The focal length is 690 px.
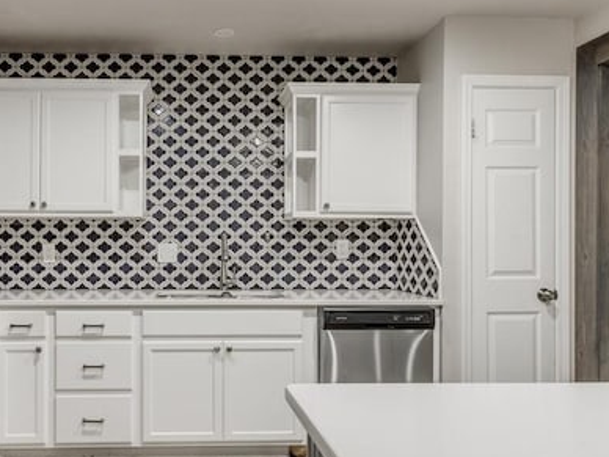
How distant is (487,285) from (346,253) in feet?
3.38

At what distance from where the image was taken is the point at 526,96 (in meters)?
3.70

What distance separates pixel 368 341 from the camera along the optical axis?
12.1ft

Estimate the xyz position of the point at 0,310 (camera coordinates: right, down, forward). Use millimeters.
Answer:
(-1586, 426, 3544)

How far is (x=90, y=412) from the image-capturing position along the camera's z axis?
3.60 meters

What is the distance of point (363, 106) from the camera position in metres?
4.03

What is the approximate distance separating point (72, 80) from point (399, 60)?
2.00 meters

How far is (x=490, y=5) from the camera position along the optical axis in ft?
11.5

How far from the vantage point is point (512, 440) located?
3.37 ft

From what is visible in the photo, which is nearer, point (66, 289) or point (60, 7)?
point (60, 7)

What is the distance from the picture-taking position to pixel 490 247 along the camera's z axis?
3.67 metres

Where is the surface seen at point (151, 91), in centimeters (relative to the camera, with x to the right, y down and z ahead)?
(-92, -81, 412)

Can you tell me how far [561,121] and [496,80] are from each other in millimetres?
406

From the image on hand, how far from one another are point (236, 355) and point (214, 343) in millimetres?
136

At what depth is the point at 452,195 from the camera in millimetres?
3642

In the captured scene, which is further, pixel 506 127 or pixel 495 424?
pixel 506 127

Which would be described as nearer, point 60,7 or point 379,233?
point 60,7

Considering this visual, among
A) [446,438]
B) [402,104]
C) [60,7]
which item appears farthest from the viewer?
[402,104]

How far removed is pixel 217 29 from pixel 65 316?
1753mm

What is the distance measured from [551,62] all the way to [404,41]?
2.77 feet

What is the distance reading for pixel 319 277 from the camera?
4.40 meters

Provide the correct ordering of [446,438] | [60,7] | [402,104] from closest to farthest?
[446,438], [60,7], [402,104]

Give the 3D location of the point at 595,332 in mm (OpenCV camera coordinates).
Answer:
(1481, 529, 3604)
